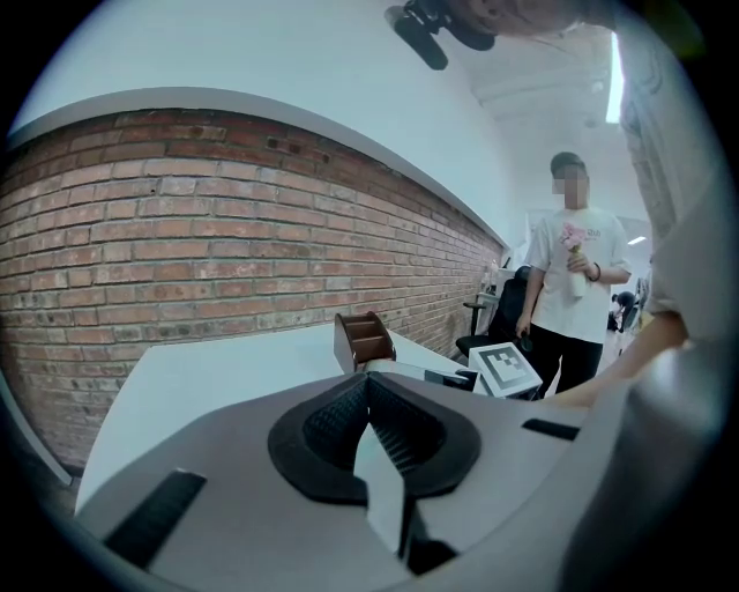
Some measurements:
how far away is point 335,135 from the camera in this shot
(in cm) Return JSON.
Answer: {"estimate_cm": 45.7}
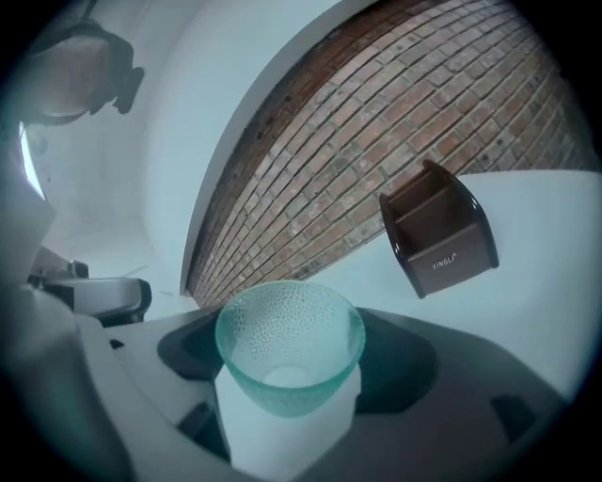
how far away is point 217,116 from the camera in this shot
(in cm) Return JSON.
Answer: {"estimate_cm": 42.7}
